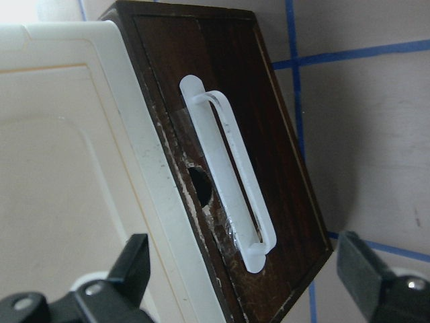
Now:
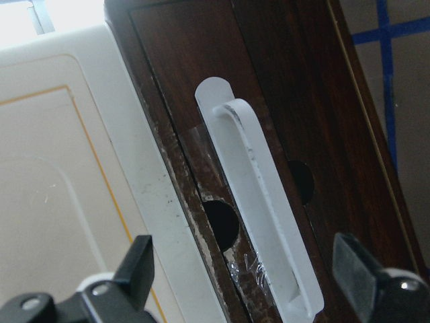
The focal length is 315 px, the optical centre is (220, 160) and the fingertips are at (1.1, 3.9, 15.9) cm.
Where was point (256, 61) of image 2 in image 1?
[216, 69]
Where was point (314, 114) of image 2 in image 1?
[253, 113]
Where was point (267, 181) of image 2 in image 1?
[239, 147]
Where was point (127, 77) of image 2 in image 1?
[131, 66]
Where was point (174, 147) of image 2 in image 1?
[167, 122]
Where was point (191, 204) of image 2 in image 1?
[180, 167]
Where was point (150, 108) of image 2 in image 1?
[150, 91]
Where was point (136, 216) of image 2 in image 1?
[138, 174]
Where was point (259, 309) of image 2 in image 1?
[228, 253]
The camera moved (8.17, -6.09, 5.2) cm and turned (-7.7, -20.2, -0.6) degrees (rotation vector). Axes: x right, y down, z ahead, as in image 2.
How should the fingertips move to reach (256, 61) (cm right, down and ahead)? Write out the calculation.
Match in image 1: (216, 69)
Lens distortion: small
Without the rotation = (216, 69) rotated by (7.7, 20.2, 0.6) degrees = (336, 14)
Disparity in x = 336 - 256 = 80 px
Pixels from centre = 336 - 220 = 116 px
Depth = (focal length × move right - pixels from centre × move ahead) / disparity = (315 × 8.17 - 116 × 5.2) / 80 = (2573.55 - 603.2) / 80 = 1970.35 / 80 = 24.6 cm
Right of the camera = (x - centre x) × depth / focal length = (256 - 220) × 24.6 / 315 = 2.8 cm
Down from the camera = (y - centre y) × depth / focal length = (61 - 160) × 24.6 / 315 = -7.7 cm
From the fingertips = (right, down, depth) - fingertips = (2.8, -7.7, 24.6) - (1.1, 3.9, 15.9) = (1.7, -11.6, 8.7) cm
Between the fingers? no
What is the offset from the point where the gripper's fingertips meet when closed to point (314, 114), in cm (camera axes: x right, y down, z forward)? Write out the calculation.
Match in image 1: (253, 113)
Lens distortion: small
Without the rotation = (253, 113) rotated by (7.7, 20.2, 0.6) degrees = (379, 61)
Disparity in x = 379 - 314 = 65 px
Pixels from centre = 379 - 220 = 159 px
Depth = (focal length × move right - pixels from centre × move ahead) / disparity = (315 × 8.17 - 159 × 5.2) / 65 = (2573.55 - 826.8) / 65 = 1746.75 / 65 = 26.9 cm
Right of the camera = (x - centre x) × depth / focal length = (314 - 220) × 26.9 / 315 = 8.0 cm
Down from the camera = (y - centre y) × depth / focal length = (114 - 160) × 26.9 / 315 = -3.9 cm
From the fingertips = (right, down, depth) - fingertips = (8.0, -3.9, 26.9) - (1.1, 3.9, 15.9) = (6.9, -7.8, 11.0) cm
Between the fingers? no
